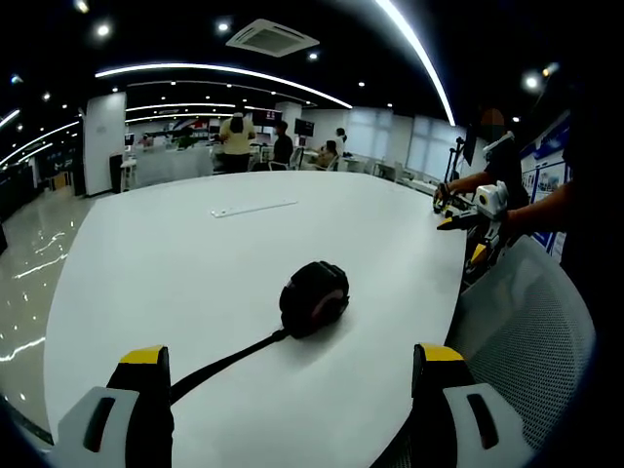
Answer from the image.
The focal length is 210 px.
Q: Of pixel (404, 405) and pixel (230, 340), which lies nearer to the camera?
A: pixel (404, 405)
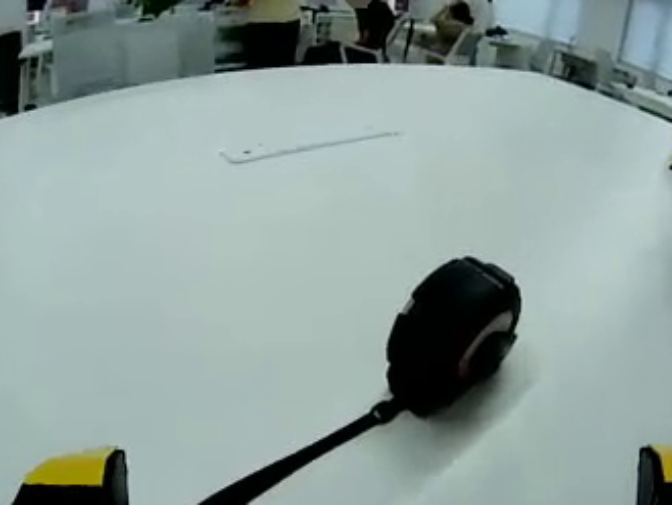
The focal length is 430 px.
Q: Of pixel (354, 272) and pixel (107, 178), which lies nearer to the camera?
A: pixel (354, 272)
